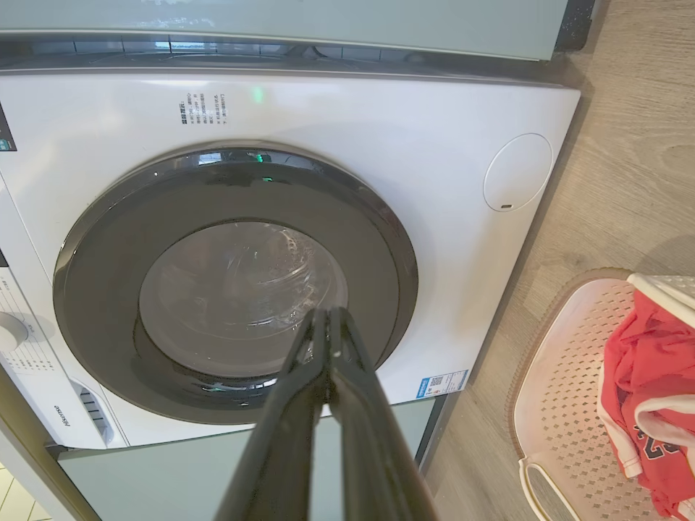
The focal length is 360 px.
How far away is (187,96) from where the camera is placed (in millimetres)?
365

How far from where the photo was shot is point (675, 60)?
15.70 inches

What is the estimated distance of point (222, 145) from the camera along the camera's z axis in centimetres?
38.8

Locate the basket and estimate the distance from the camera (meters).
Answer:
[559,406], 0.481 meters

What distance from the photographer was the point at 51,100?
33.5 centimetres

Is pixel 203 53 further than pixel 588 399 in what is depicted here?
No

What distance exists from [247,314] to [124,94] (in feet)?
1.110

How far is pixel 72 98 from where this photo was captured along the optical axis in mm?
339

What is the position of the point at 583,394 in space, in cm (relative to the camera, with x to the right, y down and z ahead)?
(30.7, 17.4, 47.7)

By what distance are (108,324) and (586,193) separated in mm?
679

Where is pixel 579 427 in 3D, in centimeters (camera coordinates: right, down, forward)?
(30.4, 21.9, 47.9)

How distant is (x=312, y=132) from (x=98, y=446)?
65.1cm

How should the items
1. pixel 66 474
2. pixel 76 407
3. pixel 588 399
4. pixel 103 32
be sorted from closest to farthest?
pixel 103 32
pixel 588 399
pixel 76 407
pixel 66 474

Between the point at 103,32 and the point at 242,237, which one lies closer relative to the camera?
the point at 103,32

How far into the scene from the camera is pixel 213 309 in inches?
20.92

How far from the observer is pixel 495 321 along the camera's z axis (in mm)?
724

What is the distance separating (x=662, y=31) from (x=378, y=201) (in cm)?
37.6

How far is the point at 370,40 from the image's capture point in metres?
0.397
